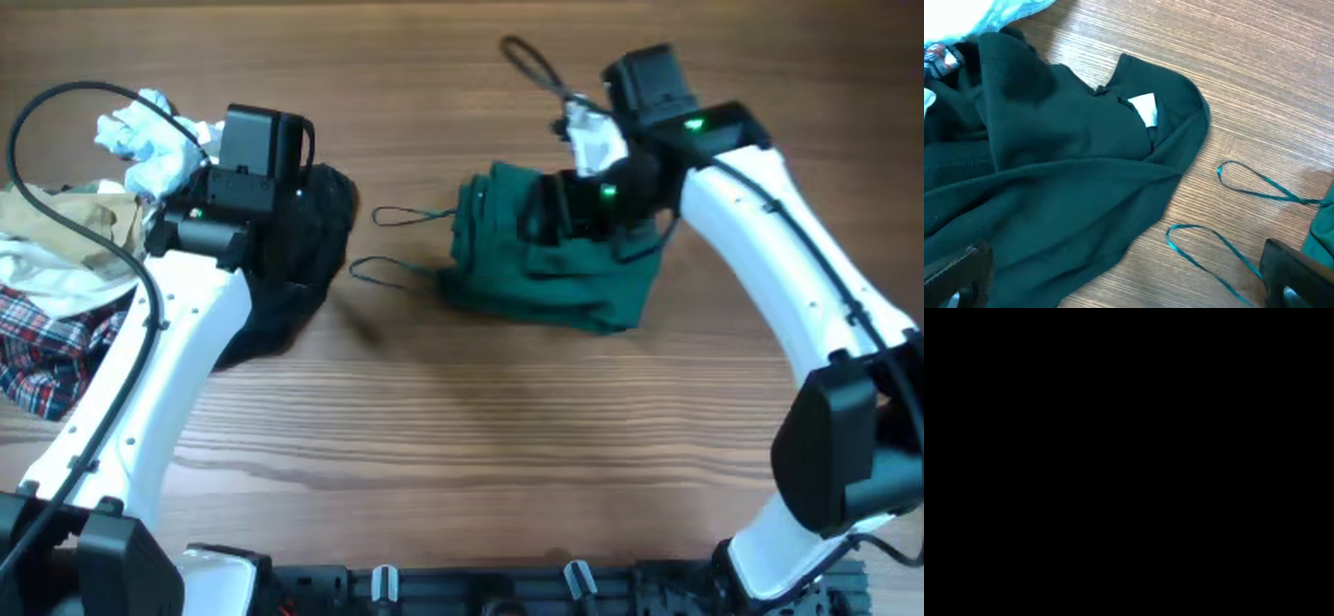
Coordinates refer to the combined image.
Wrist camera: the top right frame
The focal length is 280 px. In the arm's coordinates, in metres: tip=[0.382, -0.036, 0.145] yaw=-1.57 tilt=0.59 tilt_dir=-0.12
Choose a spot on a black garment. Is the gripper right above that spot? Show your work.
Black garment: pixel (1028, 172)
Spot straight below the gripper: (1114, 217)
Offset right in the image ≈ -0.056 m
Offset up in the image ≈ 0.032 m
Image right, in the arm's axes = (cos(yaw), sin(yaw)) = (cos(-1.57), sin(-1.57)) = (0.001, -1.000)
Image up, in the arm's axes = (-sin(yaw), cos(yaw)) = (1.000, 0.001)
Move = offset right × image right + offset up × image up = -0.056 × (0.001, -1.000) + 0.032 × (1.000, 0.001) = (0.032, 0.056) m
New position = tip + move = (0.382, -0.036) + (0.032, 0.056) = (0.414, 0.020) m
Distance to move = √(0.032² + 0.056²) = 0.064 m
Lined up (within 0.02 m)? 0.064 ≥ 0.02, so no
